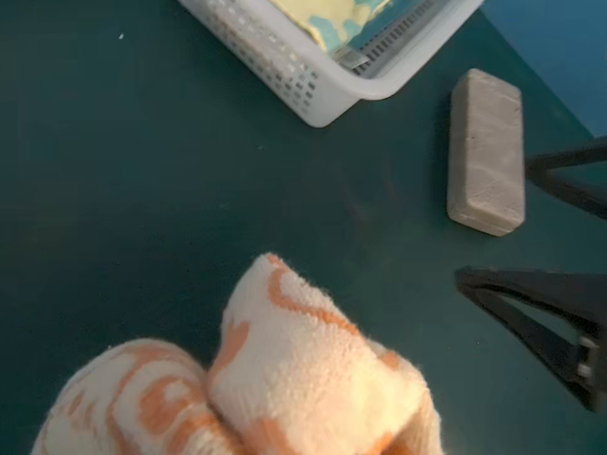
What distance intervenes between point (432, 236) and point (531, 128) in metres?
0.213

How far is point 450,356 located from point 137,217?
0.884 ft

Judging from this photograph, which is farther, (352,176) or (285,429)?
(352,176)

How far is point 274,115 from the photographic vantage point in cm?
37.9

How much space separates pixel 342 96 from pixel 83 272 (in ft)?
0.711

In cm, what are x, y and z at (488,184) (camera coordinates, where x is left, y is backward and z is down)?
(-17.1, -38.9, -3.7)

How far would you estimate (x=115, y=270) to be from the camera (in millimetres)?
295

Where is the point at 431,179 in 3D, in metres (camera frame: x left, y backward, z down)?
(-0.125, -0.413, -0.043)

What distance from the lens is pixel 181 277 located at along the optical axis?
1.009ft

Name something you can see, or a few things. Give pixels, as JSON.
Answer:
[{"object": "cloth", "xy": [240, 428]}]

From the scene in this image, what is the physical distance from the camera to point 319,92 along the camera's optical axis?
1.079 feet

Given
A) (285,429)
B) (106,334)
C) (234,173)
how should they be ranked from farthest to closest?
(234,173) > (106,334) > (285,429)

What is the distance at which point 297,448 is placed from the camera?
81mm

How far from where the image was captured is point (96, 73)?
33.8 cm

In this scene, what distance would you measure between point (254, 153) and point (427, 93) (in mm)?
210

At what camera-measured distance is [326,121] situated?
37.5 centimetres

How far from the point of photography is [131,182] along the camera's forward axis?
31.9cm

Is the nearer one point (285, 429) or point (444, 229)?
point (285, 429)
